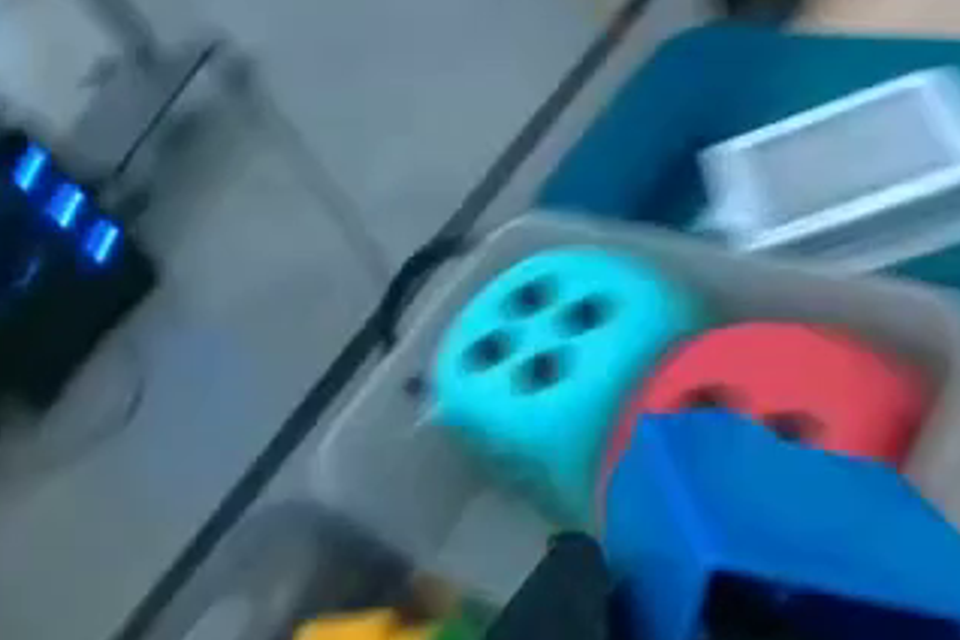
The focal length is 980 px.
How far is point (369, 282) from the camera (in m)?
2.006
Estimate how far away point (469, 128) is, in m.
2.201
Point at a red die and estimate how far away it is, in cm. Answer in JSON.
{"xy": [795, 375], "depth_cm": 28.3}
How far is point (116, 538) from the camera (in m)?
1.857
